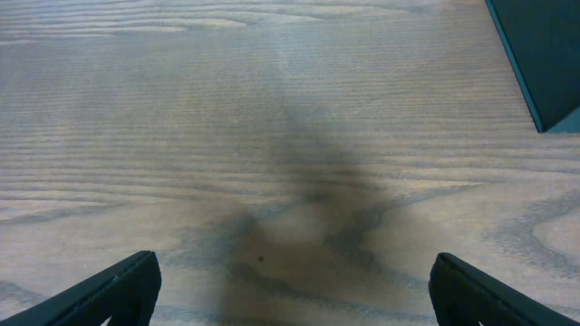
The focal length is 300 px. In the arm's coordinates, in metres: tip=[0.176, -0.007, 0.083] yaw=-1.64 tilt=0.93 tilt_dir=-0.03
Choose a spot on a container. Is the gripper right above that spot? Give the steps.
Container: pixel (544, 54)
Spot straight below the gripper: (299, 288)
Offset right in the picture ≈ 0.180 m
Offset up in the picture ≈ 0.153 m
Picture right, in the arm's axes = (cos(yaw), sin(yaw)) = (cos(-1.64), sin(-1.64)) = (-0.069, -0.998)
Picture up, in the arm's axes = (-sin(yaw), cos(yaw)) = (0.998, -0.069)
Move = offset right * picture right + offset up * picture up = 0.180 * (-0.069, -0.998) + 0.153 * (0.998, -0.069) = (0.140, -0.190) m
Goal = tip + move = (0.176, -0.007) + (0.140, -0.190) = (0.316, -0.197) m
Length of the move = sqrt(0.140^2 + (-0.190)^2) = 0.236 m
Lined up (within 0.02 m)? 0.236 >= 0.02, so no
